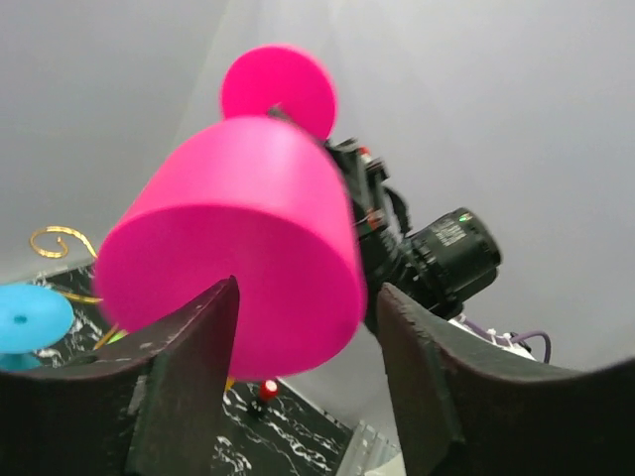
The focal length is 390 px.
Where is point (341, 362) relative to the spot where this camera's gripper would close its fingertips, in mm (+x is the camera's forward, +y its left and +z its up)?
(722, -72, -254)

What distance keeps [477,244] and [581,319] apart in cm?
53.7

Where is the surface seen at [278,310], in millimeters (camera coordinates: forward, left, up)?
(123, 10, -22)

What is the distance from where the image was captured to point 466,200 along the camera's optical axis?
2.271 feet

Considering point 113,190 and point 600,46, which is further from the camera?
point 113,190

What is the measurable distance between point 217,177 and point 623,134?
0.716m

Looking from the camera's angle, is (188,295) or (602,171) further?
(602,171)

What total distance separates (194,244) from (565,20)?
0.709m

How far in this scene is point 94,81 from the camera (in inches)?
27.47

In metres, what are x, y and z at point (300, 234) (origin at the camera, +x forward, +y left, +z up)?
(0.103, 0.003, 0.002)

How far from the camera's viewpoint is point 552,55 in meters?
0.593

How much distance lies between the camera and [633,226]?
0.618 m

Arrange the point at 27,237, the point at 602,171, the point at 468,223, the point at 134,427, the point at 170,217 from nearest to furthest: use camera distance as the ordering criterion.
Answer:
the point at 134,427
the point at 170,217
the point at 468,223
the point at 602,171
the point at 27,237

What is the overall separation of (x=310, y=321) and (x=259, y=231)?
38 mm

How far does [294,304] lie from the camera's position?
0.121 metres

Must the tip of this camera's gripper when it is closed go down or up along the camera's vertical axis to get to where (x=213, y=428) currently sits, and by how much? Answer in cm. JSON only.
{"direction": "down", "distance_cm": 3.7}

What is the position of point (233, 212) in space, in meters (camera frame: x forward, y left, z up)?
(0.100, 0.020, 0.007)

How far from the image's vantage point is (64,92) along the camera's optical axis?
666 mm

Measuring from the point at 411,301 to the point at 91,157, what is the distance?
838mm

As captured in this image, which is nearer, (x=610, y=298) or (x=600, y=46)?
(x=600, y=46)

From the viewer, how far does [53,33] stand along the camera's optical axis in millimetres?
599

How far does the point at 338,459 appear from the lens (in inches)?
30.73

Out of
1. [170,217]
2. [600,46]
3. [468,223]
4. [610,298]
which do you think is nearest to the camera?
[170,217]

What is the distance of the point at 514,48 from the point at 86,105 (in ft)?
2.446

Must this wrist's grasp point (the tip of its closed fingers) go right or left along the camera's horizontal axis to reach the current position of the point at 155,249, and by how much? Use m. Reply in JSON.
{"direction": "left", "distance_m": 0.041}

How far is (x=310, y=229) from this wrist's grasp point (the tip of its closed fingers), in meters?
0.054

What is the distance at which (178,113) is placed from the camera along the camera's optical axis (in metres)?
0.902
